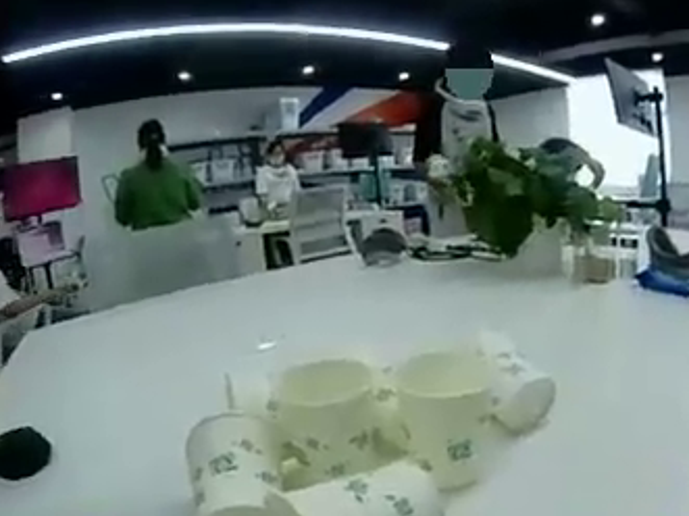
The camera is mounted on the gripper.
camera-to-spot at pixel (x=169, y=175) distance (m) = 2.3
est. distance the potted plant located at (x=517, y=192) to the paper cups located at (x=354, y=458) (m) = 0.7
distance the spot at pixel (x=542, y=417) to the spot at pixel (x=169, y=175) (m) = 2.4
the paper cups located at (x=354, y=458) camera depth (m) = 0.3
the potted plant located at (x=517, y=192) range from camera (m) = 0.8
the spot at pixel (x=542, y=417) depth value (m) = 0.3
